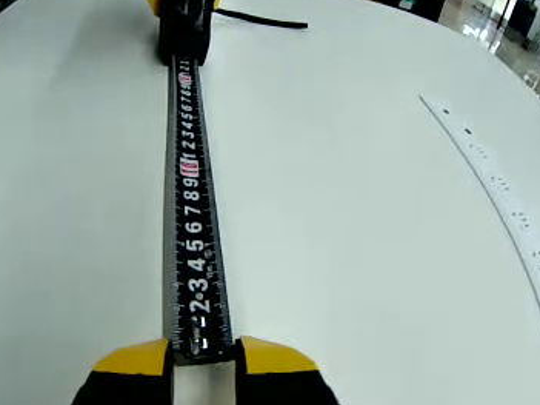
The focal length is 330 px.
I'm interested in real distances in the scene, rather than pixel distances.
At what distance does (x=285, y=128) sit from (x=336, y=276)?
0.387 ft

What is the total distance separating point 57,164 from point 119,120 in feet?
0.183

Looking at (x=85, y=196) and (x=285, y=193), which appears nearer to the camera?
(x=85, y=196)

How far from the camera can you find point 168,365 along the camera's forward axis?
0.276ft

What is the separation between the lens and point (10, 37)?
0.264 m

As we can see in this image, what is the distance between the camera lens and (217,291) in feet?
0.445

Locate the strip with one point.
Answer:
[503, 200]

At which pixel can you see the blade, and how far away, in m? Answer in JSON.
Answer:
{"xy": [193, 224], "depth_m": 0.155}

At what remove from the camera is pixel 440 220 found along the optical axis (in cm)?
21.6

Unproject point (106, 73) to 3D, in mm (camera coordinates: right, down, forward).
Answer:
(-139, -114, 242)

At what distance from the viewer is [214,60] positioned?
0.284 metres

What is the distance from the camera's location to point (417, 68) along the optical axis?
0.398 metres

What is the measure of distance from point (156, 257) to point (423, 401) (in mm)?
160

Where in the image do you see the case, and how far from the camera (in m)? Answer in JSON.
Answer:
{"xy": [183, 6], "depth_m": 0.226}

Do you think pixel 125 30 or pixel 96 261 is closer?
pixel 96 261

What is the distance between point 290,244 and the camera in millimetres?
176

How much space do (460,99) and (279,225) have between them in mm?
358

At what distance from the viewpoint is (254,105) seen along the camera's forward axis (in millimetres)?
248

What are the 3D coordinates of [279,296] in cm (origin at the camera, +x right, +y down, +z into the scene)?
(0.6, 4.6, 15.5)

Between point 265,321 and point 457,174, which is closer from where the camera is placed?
point 265,321
